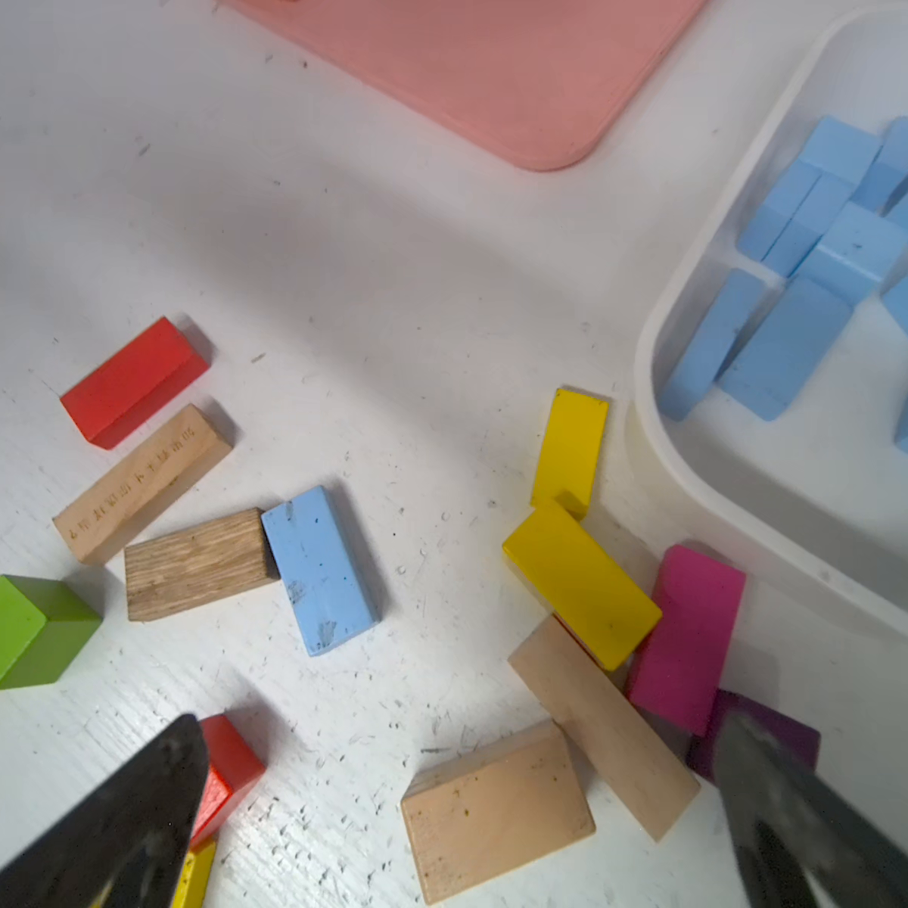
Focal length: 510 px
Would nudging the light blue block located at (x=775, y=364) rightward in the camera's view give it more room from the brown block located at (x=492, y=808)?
Yes
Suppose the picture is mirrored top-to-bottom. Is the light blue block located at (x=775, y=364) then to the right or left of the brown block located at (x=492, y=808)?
Right
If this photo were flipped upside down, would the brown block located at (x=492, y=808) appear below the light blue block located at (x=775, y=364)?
No
